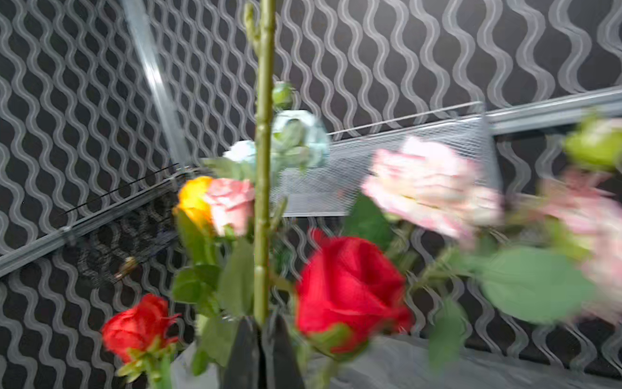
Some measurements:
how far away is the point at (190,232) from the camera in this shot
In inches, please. Close to 13.4 in.
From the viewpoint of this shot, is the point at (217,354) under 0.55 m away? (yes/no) yes
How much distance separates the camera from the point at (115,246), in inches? The depth is 30.0 in.
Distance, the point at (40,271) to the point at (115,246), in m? It comes to 0.164 m.
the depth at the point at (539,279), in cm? Roughly 19.1 cm from the viewpoint.
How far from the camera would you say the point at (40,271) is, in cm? About 62.3 cm.
